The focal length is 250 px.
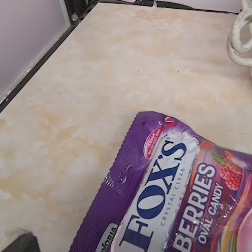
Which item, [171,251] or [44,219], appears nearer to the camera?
[171,251]

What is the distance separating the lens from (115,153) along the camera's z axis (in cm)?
21.9

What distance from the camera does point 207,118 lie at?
23.1 centimetres

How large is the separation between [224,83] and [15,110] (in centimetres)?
21.7

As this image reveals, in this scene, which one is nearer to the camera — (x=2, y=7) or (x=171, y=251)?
(x=171, y=251)

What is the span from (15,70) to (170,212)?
0.31 m

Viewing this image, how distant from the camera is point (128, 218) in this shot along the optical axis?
0.511 ft

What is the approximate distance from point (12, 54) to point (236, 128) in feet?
1.00

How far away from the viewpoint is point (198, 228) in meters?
0.14

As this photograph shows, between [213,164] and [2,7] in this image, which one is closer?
[213,164]

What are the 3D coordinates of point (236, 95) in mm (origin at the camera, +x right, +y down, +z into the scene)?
(115, -30, 245)

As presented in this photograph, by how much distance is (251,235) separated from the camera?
5.51 inches

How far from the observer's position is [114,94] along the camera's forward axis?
0.866ft

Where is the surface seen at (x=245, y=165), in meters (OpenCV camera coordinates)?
(0.083, 0.025, 0.167)

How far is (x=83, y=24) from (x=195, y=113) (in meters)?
0.22

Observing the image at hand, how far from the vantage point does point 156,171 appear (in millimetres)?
168

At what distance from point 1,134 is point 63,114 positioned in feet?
0.19

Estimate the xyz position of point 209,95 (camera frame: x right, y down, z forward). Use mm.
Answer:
(87, -30, 248)

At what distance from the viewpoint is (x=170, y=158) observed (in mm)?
171

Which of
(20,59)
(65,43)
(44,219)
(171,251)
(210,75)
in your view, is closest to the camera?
(171,251)

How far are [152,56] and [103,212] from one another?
194 mm

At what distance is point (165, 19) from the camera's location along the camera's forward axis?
0.35 m

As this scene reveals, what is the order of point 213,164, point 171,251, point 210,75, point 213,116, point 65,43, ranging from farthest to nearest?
1. point 65,43
2. point 210,75
3. point 213,116
4. point 213,164
5. point 171,251
